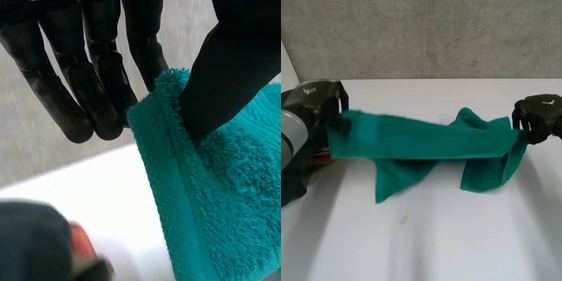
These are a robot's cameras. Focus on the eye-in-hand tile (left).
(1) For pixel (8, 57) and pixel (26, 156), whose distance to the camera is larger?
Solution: Pixel (26, 156) is deeper.
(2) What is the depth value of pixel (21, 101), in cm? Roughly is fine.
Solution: 58 cm or so.
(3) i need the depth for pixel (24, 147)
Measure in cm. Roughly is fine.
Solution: 61 cm.
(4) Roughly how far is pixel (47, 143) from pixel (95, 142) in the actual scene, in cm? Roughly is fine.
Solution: It's about 13 cm.
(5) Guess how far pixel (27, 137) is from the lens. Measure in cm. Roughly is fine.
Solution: Around 61 cm.
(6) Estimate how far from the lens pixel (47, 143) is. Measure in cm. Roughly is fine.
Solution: Roughly 63 cm from the viewpoint.
